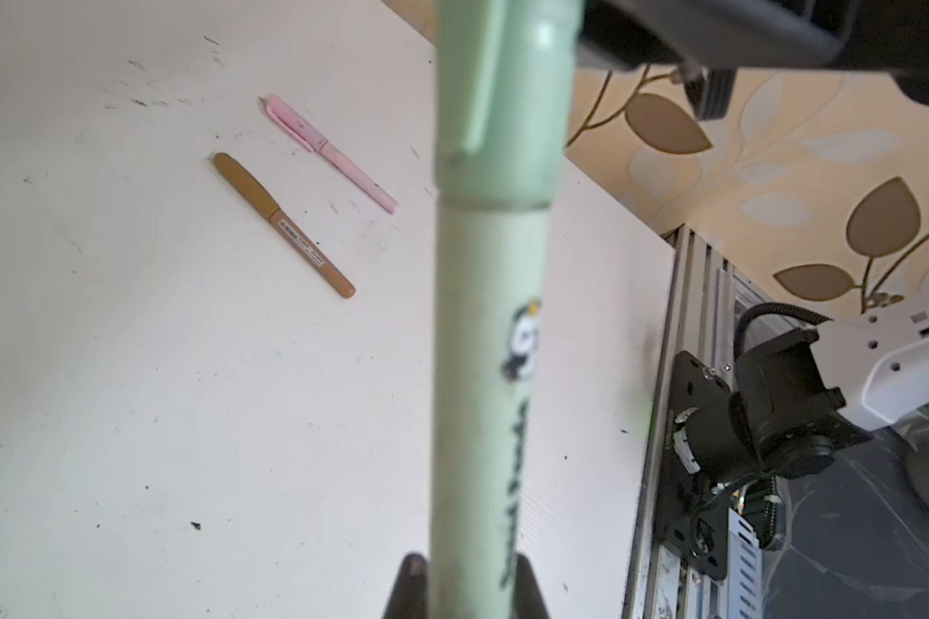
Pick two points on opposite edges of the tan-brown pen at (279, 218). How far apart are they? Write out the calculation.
True size ≈ 14.1 cm
Opposite edges: (215, 154), (354, 293)
Apparent size = √((354 - 215)² + (293 - 154)²) = 197 px
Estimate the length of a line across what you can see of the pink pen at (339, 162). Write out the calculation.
True size ≈ 14.0 cm
Opposite edges: (264, 98), (395, 210)
Apparent size = √((395 - 264)² + (210 - 98)²) = 172 px
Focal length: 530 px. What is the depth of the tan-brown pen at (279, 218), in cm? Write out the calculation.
Distance from the camera = focal length · true size / apparent size = 530 · 14.1 / 197 = 37.9 cm
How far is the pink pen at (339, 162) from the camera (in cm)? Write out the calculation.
Distance from the camera = focal length · true size / apparent size = 530 · 14.0 / 172 = 43.1 cm
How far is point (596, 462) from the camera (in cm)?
43.3
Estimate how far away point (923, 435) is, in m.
0.667
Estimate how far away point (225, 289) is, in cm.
35.1
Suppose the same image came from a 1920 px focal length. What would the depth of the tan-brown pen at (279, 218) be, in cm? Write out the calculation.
Distance from the camera = focal length · true size / apparent size = 1920 · 14.1 / 197 = 137.4 cm
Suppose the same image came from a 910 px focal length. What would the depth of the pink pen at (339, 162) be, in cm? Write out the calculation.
Distance from the camera = focal length · true size / apparent size = 910 · 14.0 / 172 = 74.1 cm
